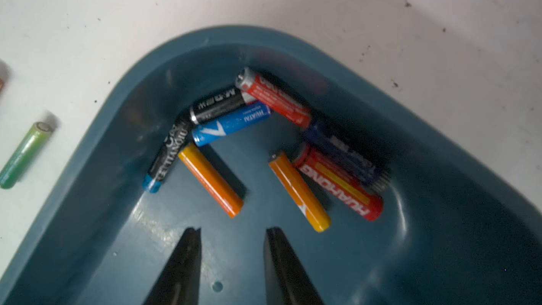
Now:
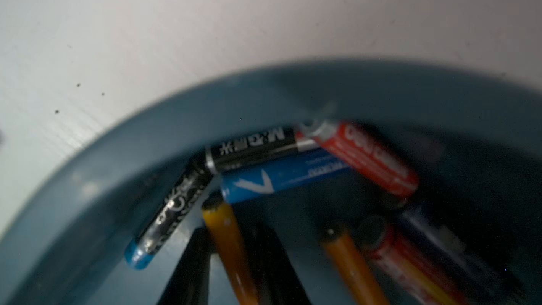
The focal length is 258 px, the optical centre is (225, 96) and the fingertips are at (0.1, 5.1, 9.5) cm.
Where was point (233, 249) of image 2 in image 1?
[209, 172]
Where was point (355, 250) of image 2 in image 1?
[289, 164]
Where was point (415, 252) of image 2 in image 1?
[324, 158]
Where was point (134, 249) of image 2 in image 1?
[148, 179]
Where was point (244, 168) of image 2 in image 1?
[213, 120]
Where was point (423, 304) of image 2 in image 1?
[335, 193]
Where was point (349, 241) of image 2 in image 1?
[285, 158]
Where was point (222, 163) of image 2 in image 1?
[200, 115]
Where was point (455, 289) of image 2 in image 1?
[353, 180]
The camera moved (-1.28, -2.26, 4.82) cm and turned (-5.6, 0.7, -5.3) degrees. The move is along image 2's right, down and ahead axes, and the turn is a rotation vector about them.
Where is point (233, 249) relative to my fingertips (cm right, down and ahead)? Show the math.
In image 1: (209, 172)
Lens distortion: small
Corrected for the turn = (209, 172) rotated by (5.6, -0.7, 5.3) degrees = (201, 143)
Disparity in y = 143 − 249 = -106 px
Pixels from centre = 143 − 96 = 47 px
Depth = (focal length × move down − pixels from centre × move ahead) ÷ disparity = (258 × (-2.26) − 47 × 4.82) ÷ (-106) = (-583.08 − 226.54) ÷ (-106) = -809.62 ÷ (-106) = 7.6 cm
Right of the camera ≈ 0.2 cm
Down from the camera ≈ 4.2 cm
From the fingertips = (right, down, depth) − fingertips = (0.2, 4.2, 7.6) − (0.1, 5.1, 9.5) = (0.1, -0.9, -1.9) cm
Between the fingers? maybe
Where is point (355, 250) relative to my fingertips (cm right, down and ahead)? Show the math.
In image 1: (289, 164)
Lens distortion: small
Corrected for the turn = (289, 164) rotated by (5.6, -0.7, 5.3) degrees = (279, 143)
Disparity in y = 143 − 250 = -107 px
Pixels from centre = 143 − 96 = 47 px
Depth = (focal length × move down − pixels from centre × move ahead) ÷ disparity = (258 × (-2.26) − 47 × 4.82) ÷ (-107) = (-583.08 − 226.54) ÷ (-107) = -809.62 ÷ (-107) = 7.6 cm
Right of the camera ≈ 3.8 cm
Down from the camera ≈ 4.3 cm
From the fingertips = (right, down, depth) − fingertips = (3.8, 4.3, 7.6) − (0.1, 5.1, 9.5) = (3.7, -0.8, -1.9) cm
Between the fingers? maybe
